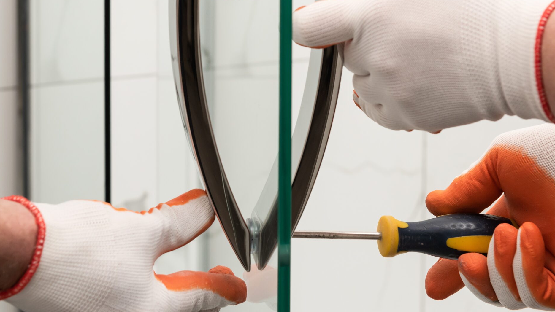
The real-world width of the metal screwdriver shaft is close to 0.5 cm.
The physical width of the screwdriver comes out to 2.6 cm.
